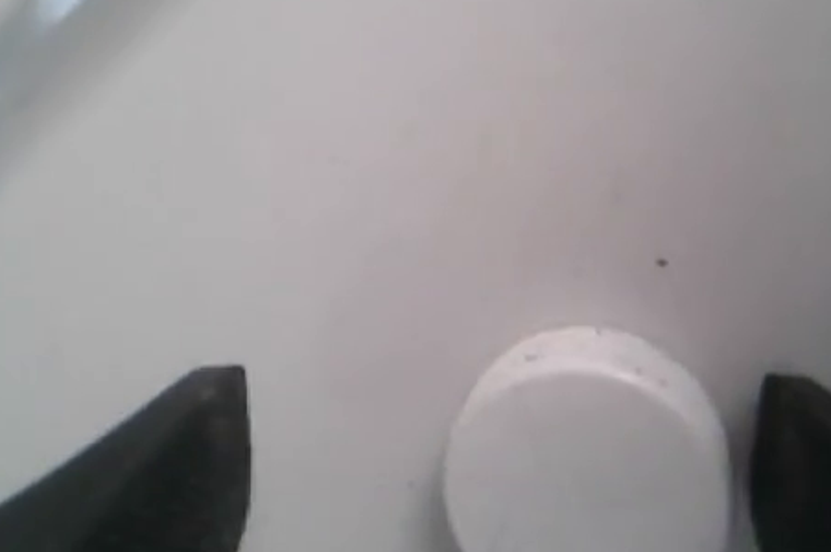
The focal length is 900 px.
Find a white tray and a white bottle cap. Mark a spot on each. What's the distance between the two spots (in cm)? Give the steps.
White tray: at (472, 72), depth ≈ 13.2 cm
White bottle cap: at (585, 483), depth ≈ 12.7 cm
Difference in the image plane ≈ 6.0 cm
Depth difference = 13.2 - 12.7 = 0.5 cm
Straight-line distance = sqrt(difference in the image plane^2 + depth difference^2) = sqrt(6.0^2 + 0.5^2) = 6.0 cm
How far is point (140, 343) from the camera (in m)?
0.154
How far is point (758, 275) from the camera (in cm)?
12.9
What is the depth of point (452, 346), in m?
0.142
